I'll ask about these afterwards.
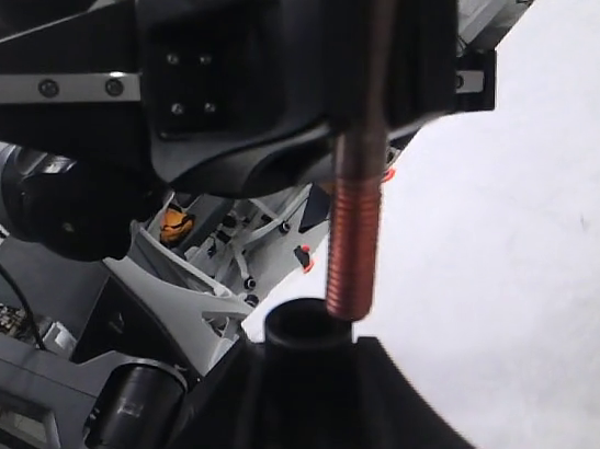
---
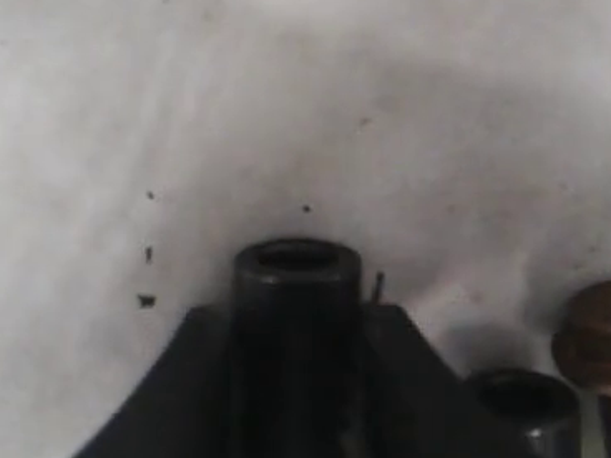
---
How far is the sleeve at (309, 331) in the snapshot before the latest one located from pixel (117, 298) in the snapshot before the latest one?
About 107.8 centimetres.
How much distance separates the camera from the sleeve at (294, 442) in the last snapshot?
The camera is 11.0 centimetres from the sleeve at (294, 442) in the last snapshot.
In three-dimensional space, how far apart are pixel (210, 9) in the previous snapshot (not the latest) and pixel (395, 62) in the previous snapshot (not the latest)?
~4.4 centimetres
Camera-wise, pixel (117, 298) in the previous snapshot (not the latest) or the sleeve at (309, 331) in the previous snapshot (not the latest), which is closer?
The sleeve at (309, 331) in the previous snapshot (not the latest).
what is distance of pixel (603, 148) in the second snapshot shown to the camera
Around 12.8 centimetres.
